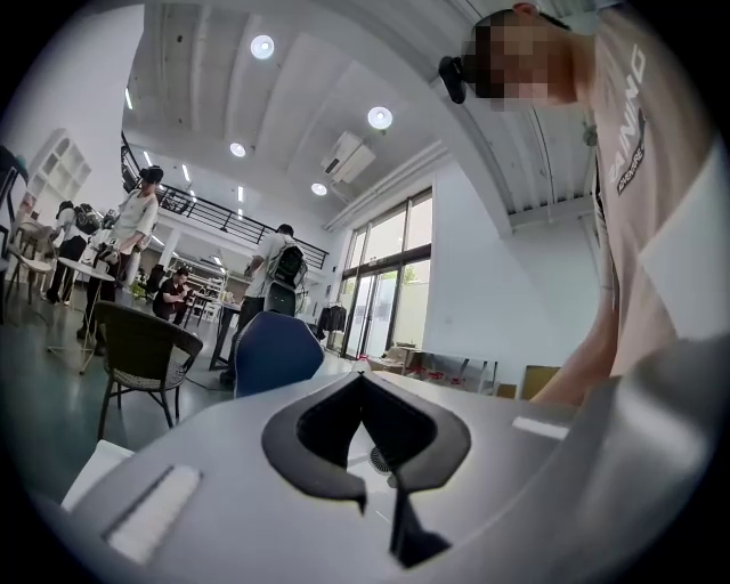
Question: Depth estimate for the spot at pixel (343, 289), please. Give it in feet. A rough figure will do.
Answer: 18

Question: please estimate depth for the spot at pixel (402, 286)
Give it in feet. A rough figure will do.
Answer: 12

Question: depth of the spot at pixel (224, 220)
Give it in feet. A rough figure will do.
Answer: 14

